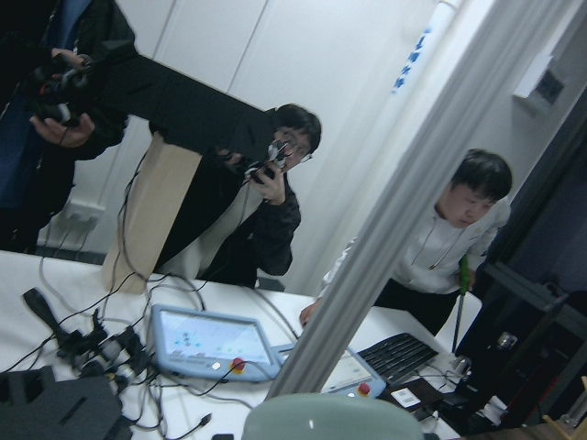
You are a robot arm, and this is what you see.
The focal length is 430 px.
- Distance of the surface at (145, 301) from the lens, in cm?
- ~111.7 cm
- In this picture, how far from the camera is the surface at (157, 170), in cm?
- ~99.7 cm
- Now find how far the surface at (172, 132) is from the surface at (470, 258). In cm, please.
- ~119.0 cm
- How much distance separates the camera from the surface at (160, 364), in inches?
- ~34.8 in
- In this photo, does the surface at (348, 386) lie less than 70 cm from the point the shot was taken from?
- no
